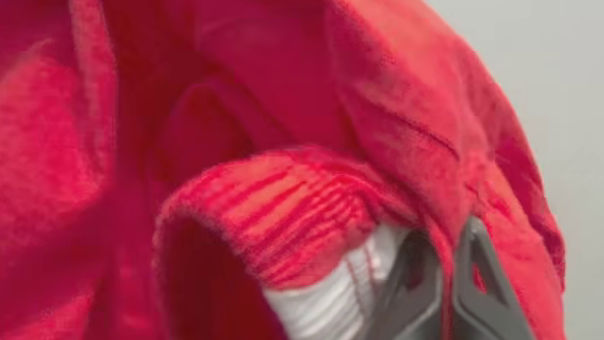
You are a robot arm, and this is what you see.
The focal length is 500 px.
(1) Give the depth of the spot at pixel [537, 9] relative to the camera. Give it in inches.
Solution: That's 20.6 inches.
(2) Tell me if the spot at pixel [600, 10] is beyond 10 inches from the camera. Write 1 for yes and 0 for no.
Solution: 1
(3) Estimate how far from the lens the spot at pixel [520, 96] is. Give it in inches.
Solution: That's 21.7 inches.
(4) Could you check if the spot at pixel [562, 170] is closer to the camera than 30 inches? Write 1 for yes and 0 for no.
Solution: 1
